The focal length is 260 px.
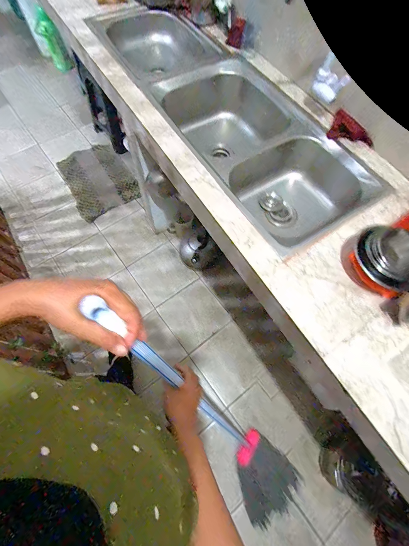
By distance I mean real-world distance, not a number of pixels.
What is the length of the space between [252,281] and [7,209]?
63.56 inches

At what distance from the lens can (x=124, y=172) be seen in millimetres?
1633

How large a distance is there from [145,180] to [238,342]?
2.957ft

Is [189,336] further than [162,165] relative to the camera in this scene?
Yes

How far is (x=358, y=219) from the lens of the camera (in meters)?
0.675

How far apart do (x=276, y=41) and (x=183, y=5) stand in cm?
49.4

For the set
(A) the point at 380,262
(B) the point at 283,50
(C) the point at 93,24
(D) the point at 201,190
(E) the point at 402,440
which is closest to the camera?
(E) the point at 402,440

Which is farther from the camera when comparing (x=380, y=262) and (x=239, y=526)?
(x=239, y=526)

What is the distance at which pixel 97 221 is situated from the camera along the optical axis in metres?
1.566

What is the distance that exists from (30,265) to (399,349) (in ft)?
5.623

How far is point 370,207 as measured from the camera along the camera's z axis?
0.741 metres

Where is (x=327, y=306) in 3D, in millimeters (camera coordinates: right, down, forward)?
(282, 77, 587)

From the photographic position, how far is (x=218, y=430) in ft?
3.798

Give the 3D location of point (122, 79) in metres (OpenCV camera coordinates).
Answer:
(-0.270, -0.641, 0.851)

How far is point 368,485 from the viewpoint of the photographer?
0.771m

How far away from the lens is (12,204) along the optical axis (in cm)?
165.9

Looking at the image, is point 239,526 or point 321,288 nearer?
point 321,288

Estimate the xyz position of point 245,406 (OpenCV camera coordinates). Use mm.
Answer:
(187, 610, 1172)

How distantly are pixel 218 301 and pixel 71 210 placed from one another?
3.537 ft

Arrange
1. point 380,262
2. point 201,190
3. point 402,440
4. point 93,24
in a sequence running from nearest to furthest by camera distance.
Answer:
1. point 402,440
2. point 380,262
3. point 201,190
4. point 93,24

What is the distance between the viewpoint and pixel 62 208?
1.597 m

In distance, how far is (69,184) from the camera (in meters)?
1.605

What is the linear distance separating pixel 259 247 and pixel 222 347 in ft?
2.563
